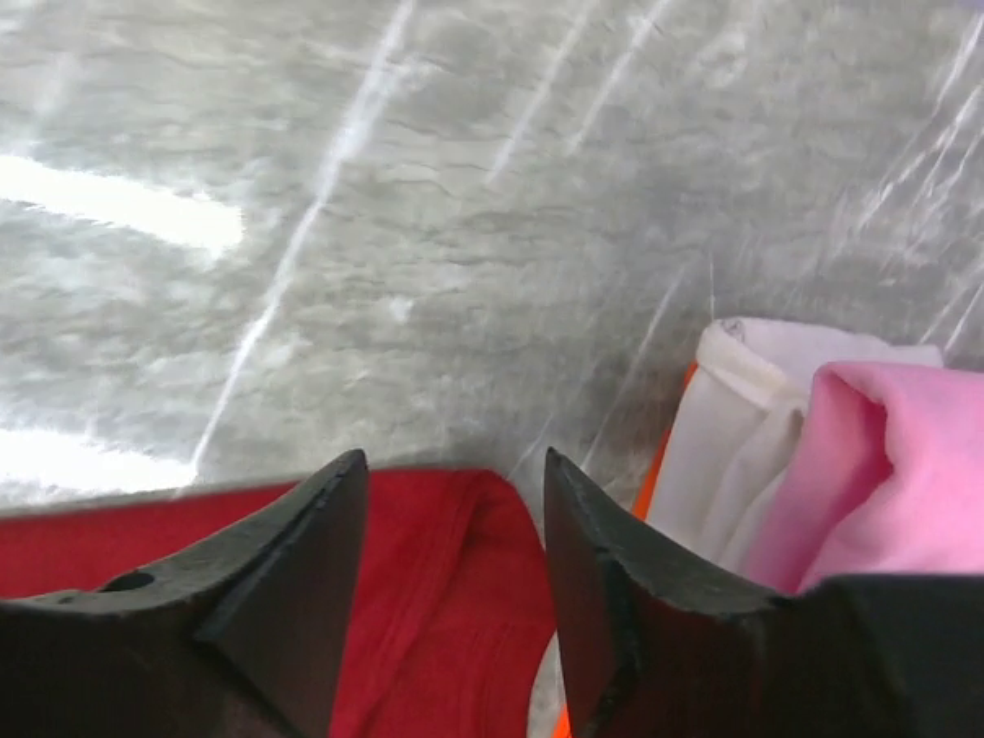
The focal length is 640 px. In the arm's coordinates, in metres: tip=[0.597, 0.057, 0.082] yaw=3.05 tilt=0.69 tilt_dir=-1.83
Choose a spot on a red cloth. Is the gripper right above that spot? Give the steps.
Red cloth: at (450, 634)
Going straight down, the gripper lands at: (436, 410)
Error right in the picture ≈ 0.004 m
Error up in the picture ≈ -0.081 m
Picture right, in the arm's axes = (cos(yaw), sin(yaw)) = (cos(3.05), sin(3.05)) = (-0.996, 0.091)
Picture up, in the arm's axes = (-sin(yaw), cos(yaw)) = (-0.091, -0.996)
Move = error right * picture right + error up * picture up = 0.004 * (-0.996, 0.091) + (-0.081) * (-0.091, -0.996) = (0.003, 0.081) m
Target = tip + move = (0.597, 0.057) + (0.003, 0.081) = (0.600, 0.138) m
Length of the move = sqrt(0.003^2 + 0.081^2) = 0.081 m
Lined up (within 0.02 m)? 0.081 >= 0.02, so no
